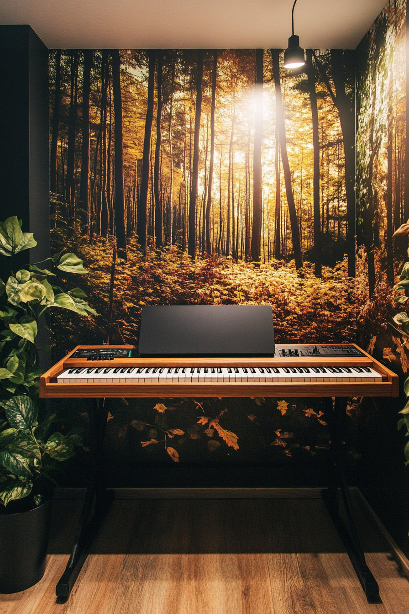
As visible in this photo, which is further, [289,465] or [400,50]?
[289,465]

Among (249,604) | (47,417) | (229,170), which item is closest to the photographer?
(249,604)

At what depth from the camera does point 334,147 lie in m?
2.42

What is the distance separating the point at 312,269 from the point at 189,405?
120cm

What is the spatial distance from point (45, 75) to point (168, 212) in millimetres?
1128

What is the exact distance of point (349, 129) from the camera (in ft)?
7.91

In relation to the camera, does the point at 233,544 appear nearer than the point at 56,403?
Yes

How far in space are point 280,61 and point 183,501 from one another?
9.40ft

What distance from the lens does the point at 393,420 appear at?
2.00 meters

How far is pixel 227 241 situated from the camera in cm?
246

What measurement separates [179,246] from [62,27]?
1.41 metres

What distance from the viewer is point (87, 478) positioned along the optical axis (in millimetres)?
2484

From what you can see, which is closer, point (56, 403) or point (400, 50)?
point (400, 50)

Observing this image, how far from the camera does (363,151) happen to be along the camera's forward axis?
231 cm

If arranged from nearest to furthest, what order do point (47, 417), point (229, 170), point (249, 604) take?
point (249, 604), point (47, 417), point (229, 170)

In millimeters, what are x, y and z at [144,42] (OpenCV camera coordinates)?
(-366, -1625, 2316)

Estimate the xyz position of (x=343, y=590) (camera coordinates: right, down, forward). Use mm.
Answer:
(642, 1306, 1735)

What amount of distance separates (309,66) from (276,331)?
1705 mm

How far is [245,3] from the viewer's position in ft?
6.43

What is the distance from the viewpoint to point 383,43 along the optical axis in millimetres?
2039

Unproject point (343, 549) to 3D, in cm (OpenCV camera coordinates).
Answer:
(73, 128, 199)

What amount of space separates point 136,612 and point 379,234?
2217mm

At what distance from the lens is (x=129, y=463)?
247 cm
